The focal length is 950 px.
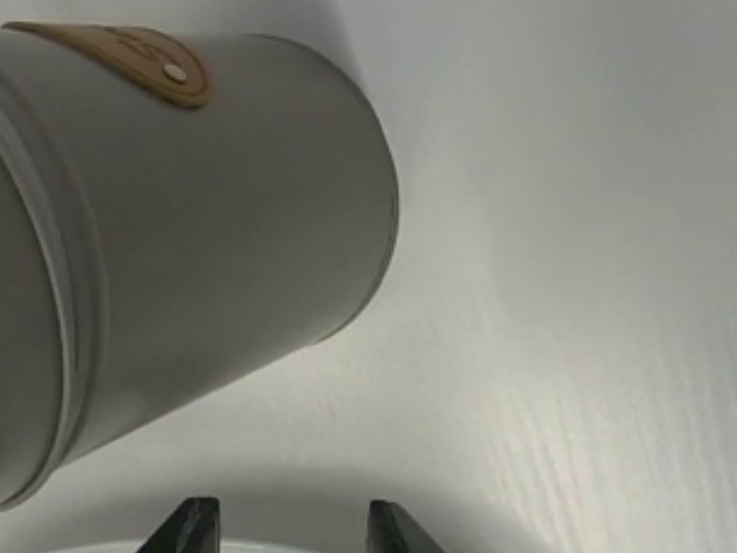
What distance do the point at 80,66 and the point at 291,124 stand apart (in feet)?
0.213

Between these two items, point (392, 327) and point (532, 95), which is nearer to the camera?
point (532, 95)

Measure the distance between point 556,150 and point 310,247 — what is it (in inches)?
2.96

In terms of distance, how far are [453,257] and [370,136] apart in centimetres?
4.4

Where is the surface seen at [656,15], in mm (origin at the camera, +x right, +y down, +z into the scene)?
(73, -65, 256)

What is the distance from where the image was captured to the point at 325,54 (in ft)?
0.984

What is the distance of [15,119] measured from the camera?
17.6 cm

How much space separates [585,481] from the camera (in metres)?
0.287

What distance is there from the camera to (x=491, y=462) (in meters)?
0.300

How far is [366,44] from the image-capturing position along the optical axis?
11.56 inches

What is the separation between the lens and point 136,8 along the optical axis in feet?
1.079

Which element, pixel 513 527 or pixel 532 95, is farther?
pixel 513 527

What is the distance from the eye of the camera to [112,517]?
0.386 m

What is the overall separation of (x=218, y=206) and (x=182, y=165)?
0.043ft

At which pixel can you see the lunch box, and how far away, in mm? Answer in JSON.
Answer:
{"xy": [175, 223], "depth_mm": 203}

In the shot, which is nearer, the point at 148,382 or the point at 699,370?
the point at 148,382

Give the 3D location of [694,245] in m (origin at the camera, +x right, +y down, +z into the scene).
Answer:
(0.086, -0.008, 0.261)

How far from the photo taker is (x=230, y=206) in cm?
22.2
